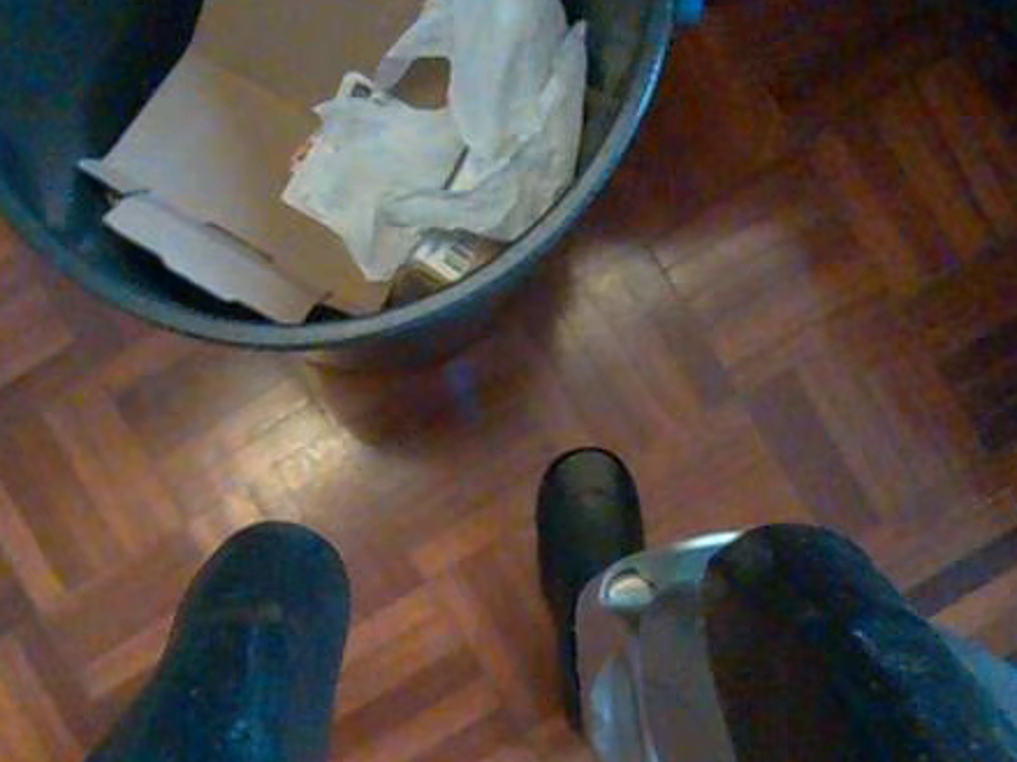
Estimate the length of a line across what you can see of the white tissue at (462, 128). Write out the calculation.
True span ≈ 15.3 cm
Edge pixels: (346, 242), (567, 27)
Apparent span = √((567 − 346)² + (242 − 27)²) = 308 px
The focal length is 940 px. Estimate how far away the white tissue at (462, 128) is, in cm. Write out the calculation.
Distance = focal length × true span ÷ apparent span = 940 × 15.3 ÷ 308 = 46.7 cm
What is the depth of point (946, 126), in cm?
62.2
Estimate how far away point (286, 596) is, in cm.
8.2
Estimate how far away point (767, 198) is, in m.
0.63
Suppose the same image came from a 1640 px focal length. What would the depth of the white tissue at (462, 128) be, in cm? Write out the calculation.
Distance = focal length × true span ÷ apparent span = 1640 × 15.3 ÷ 308 = 81.5 cm
